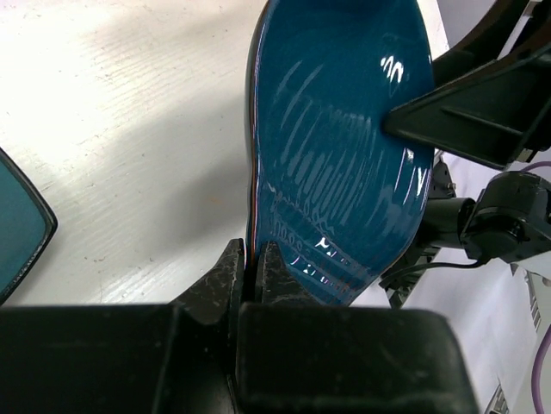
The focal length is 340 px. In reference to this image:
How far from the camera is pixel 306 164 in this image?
0.17m

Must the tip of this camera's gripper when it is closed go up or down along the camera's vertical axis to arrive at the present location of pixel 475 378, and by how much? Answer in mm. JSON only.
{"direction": "down", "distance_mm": 281}

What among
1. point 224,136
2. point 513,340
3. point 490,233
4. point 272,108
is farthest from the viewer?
point 513,340

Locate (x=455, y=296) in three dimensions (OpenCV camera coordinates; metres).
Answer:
(0.301, 0.138, 0.540)

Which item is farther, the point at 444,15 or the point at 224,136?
the point at 444,15

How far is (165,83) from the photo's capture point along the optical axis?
0.784 feet

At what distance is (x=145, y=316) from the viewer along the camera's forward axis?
0.110 feet

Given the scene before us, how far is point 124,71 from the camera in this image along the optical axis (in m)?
0.22

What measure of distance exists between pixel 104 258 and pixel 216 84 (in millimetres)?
152

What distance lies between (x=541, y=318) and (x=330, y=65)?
100.2cm

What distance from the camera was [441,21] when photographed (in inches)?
19.51

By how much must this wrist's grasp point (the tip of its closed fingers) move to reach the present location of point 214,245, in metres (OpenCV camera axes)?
(-0.037, 0.011, 0.116)

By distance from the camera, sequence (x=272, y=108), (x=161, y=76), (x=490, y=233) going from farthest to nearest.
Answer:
(x=490, y=233) > (x=161, y=76) > (x=272, y=108)

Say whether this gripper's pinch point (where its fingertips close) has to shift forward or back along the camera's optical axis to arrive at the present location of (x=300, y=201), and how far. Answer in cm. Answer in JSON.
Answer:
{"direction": "forward", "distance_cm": 2.1}

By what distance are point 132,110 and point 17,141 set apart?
0.07m

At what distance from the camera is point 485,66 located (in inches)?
7.67

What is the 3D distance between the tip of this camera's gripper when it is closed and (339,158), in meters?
0.07

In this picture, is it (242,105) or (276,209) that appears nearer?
(276,209)

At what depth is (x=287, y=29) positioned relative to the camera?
0.15 meters

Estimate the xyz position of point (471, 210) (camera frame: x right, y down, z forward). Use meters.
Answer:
(0.224, 0.000, 0.371)

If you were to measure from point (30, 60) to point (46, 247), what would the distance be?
107 mm

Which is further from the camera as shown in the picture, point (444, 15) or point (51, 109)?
point (444, 15)

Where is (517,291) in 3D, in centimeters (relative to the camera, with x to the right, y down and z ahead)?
(54.7, 17.9, 73.4)

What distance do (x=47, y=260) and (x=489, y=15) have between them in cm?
32.7

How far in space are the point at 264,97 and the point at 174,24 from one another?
0.463ft

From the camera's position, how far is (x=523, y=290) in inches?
29.92

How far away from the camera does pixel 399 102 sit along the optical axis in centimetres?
21.8
